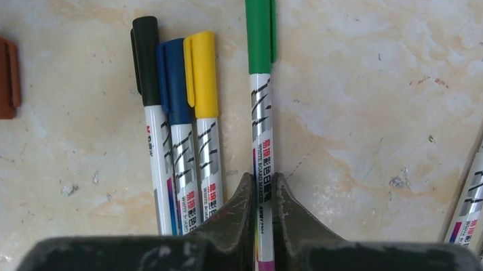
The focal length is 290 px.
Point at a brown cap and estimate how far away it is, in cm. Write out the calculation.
Location: (4, 90)
Endpoints: (4, 39), (4, 118)
Size in pixels = 118 - 39 = 79 px
Real size ~ 3.8 cm
Distance = focal length * real size / size in pixels = 290 * 3.8 / 79 = 13.9 cm
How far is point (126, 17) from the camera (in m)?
0.145
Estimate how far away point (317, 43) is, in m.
0.147
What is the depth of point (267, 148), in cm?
14.1
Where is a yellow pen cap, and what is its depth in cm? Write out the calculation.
Location: (197, 44)
Endpoints: (198, 33), (203, 117)
Size in pixels = sqrt((203 - 198)**2 + (117 - 33)**2) = 84 px
Real size ~ 3.9 cm
Distance = focal length * real size / size in pixels = 290 * 3.9 / 84 = 13.5 cm
